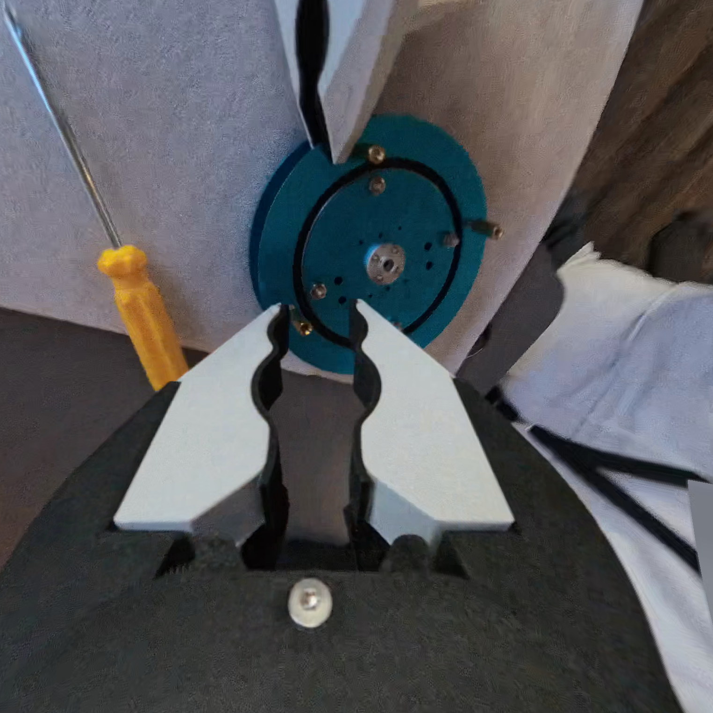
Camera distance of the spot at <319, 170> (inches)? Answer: around 5.6 in
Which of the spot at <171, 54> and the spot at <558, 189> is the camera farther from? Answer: the spot at <558, 189>
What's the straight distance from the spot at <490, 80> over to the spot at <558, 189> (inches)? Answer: around 3.3 in
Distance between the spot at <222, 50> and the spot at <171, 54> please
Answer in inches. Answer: around 0.7 in
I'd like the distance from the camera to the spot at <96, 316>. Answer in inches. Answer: around 6.0 in
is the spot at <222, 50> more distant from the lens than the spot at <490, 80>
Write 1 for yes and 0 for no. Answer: 0
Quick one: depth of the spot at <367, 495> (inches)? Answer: around 2.9 in
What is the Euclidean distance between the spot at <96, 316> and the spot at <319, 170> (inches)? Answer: around 4.4 in
